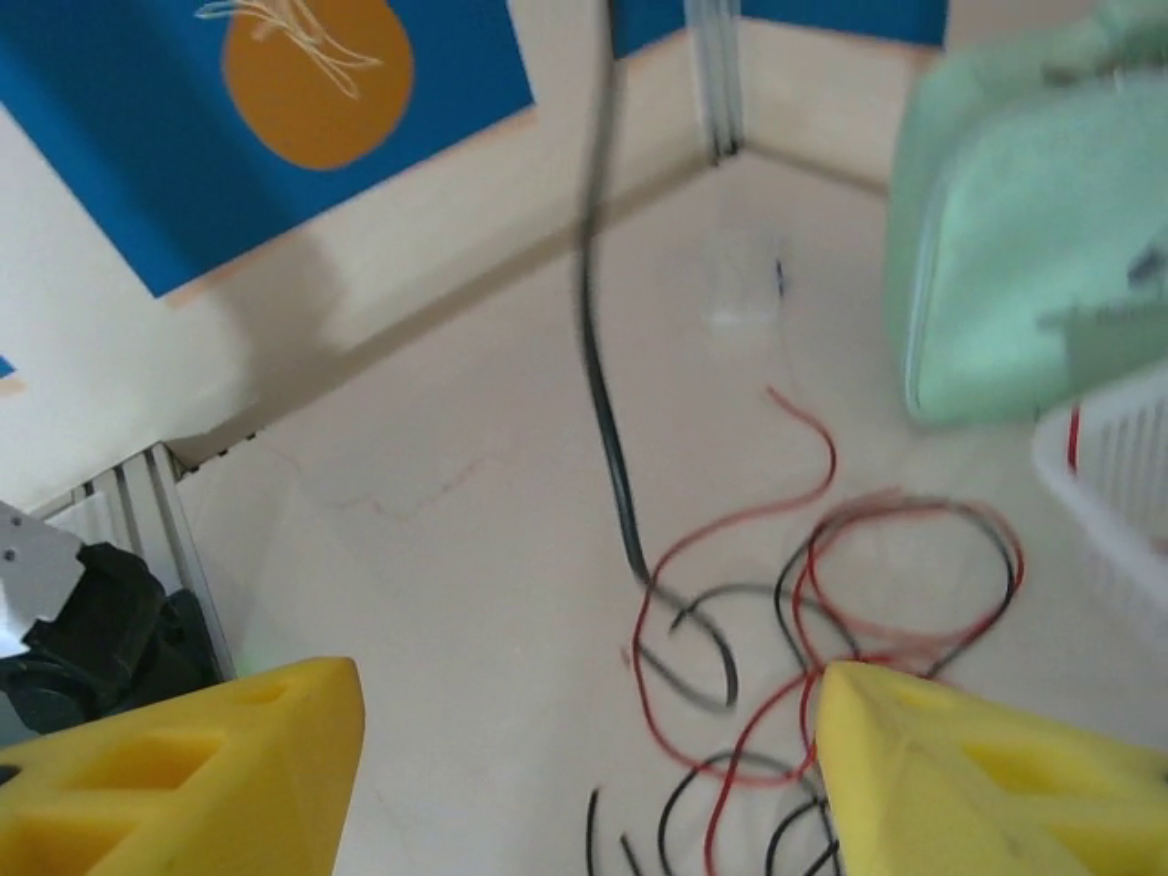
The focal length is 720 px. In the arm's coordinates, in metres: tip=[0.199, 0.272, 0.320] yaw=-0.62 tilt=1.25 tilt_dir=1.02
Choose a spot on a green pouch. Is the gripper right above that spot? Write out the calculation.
Green pouch: at (1028, 260)
Where the gripper would land: below the picture
Offset right in the picture ≈ 0.212 m
Offset up in the picture ≈ 0.306 m
Picture right, in the arm's axes = (cos(yaw), sin(yaw)) = (cos(-0.62), sin(-0.62)) = (0.814, -0.581)
Picture up, in the arm's axes = (-sin(yaw), cos(yaw)) = (0.581, 0.814)
Move = offset right × picture right + offset up × picture up = 0.212 × (0.814, -0.581) + 0.306 × (0.581, 0.814) = (0.350, 0.126) m
Target = tip + move = (0.199, 0.272) + (0.350, 0.126) = (0.549, 0.398) m
Distance to move = √(0.350² + 0.126²) = 0.372 m
Lined up (within 0.02 m)? 0.372 ≥ 0.02, so no
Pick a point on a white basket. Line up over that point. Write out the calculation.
White basket: at (1101, 451)
Where the gripper would land: below the picture
Offset right in the picture ≈ 0.220 m
Offset up in the picture ≈ 0.210 m
Picture right, in the arm's axes = (cos(yaw), sin(yaw)) = (cos(-0.62), sin(-0.62)) = (0.814, -0.581)
Picture up, in the arm's axes = (-sin(yaw), cos(yaw)) = (0.581, 0.814)
Move = offset right × picture right + offset up × picture up = 0.220 × (0.814, -0.581) + 0.210 × (0.581, 0.814) = (0.301, 0.043) m
Target = tip + move = (0.199, 0.272) + (0.301, 0.043) = (0.500, 0.315) m
Distance to move = √(0.301² + 0.043²) = 0.304 m
Lined up before the move (within 0.02 m)? 0.304 ≥ 0.02, so no
